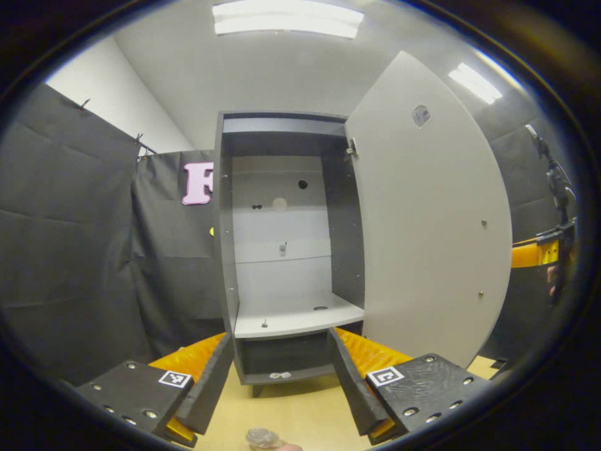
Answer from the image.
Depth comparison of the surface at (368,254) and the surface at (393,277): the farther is the surface at (368,254).
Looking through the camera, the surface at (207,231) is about 39.5 in away.
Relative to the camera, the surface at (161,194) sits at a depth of 38.3 in.
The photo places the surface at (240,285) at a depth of 24.9 in.
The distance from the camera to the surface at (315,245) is 28.7 in.
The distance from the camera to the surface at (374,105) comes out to 15.4 in.
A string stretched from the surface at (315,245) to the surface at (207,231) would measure 24.6 in.
